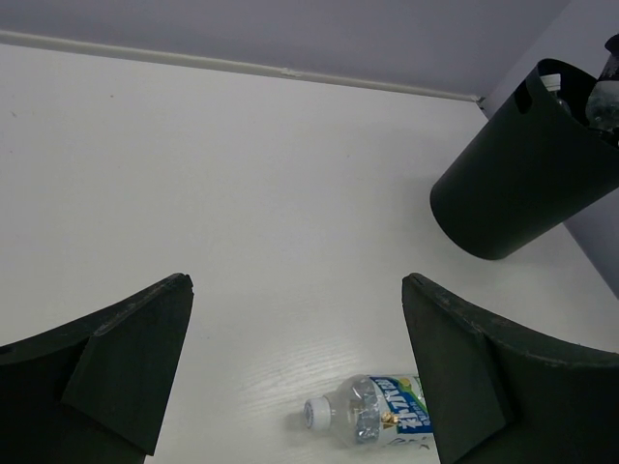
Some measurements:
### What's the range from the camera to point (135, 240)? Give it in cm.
42.6 centimetres

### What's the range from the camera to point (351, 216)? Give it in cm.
56.4 centimetres

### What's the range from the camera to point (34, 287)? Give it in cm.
36.3 centimetres

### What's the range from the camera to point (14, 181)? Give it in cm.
41.4 centimetres

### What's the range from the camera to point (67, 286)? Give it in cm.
37.4 centimetres

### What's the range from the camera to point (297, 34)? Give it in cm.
67.8 centimetres

